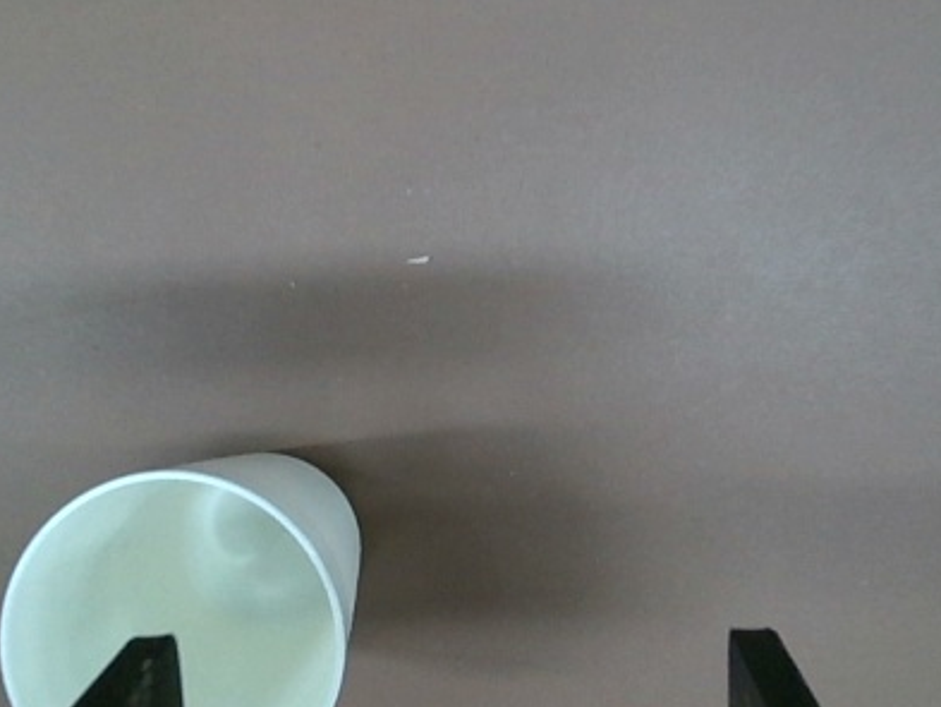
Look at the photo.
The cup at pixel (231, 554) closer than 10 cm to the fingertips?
nope

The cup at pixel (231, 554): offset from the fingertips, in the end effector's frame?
7.6 cm to the left, 3.0 cm down, 11.8 cm forward

